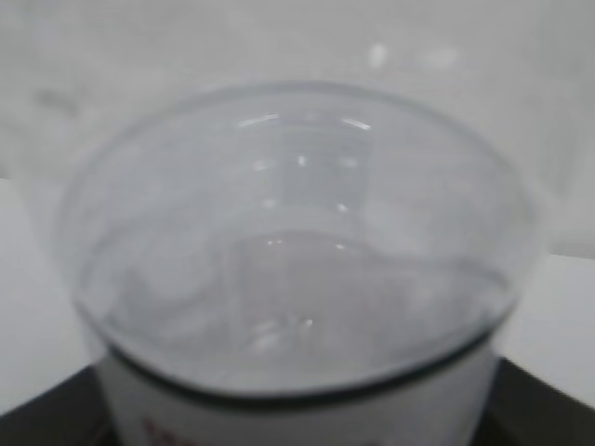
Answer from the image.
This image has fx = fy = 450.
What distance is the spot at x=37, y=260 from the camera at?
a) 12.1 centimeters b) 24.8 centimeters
b

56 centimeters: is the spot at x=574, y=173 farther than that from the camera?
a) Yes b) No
b

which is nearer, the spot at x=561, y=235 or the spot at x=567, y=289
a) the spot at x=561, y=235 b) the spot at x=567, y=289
b

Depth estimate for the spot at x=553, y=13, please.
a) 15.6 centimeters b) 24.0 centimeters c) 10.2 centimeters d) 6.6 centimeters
b

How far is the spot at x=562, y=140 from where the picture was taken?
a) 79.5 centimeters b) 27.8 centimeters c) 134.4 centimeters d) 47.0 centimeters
b

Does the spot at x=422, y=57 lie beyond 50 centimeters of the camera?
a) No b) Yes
a

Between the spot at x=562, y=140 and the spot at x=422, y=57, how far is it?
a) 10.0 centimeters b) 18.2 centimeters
a

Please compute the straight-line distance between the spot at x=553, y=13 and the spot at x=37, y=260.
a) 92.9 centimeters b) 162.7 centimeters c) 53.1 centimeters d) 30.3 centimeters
d

